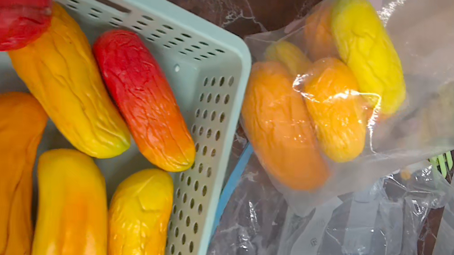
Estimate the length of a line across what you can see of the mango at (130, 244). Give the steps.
Actual size ≈ 4.5 cm
Opposite edges: (108, 242), (164, 249)
Size in the image = √((164 − 108)² + (249 − 242)²) = 56 px
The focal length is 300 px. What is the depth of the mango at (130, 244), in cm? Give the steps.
Distance from the camera = focal length × actual size ÷ size in the image = 300 × 4.5 ÷ 56 = 24.1 cm
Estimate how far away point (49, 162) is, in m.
0.211
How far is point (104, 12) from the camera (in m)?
0.219
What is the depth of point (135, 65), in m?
0.230
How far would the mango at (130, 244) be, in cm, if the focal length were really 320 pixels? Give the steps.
Distance from the camera = focal length × actual size ÷ size in the image = 320 × 4.5 ÷ 56 = 25.7 cm
